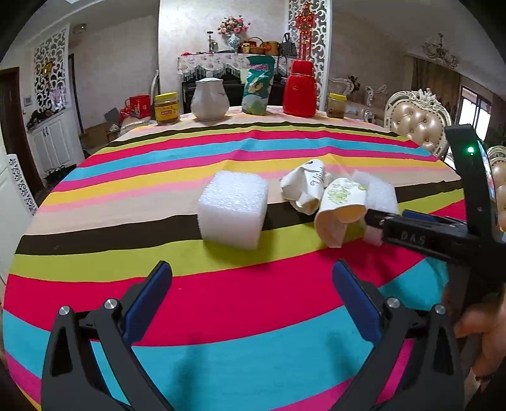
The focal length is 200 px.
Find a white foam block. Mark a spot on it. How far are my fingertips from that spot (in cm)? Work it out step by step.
Where the fingertips would meet: pixel (252, 258), depth ≈ 13.1 cm
White foam block: pixel (232, 209), depth ≈ 16.9 cm
Forward = object depth − fingertip depth = 16.9 − 13.1 = 3.8 cm
Right of the fingertips ≈ -1.7 cm
Down from the fingertips ≈ -3.4 cm
Total distance = √(forward² + right² + down²) = √(3.8² + (-1.7)² + (-3.4)²) = 5.4 cm
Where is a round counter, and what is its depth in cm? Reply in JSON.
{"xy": [221, 303], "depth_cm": 14.8}
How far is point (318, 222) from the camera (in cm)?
18.9
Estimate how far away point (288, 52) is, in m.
1.989
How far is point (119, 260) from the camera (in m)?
0.171
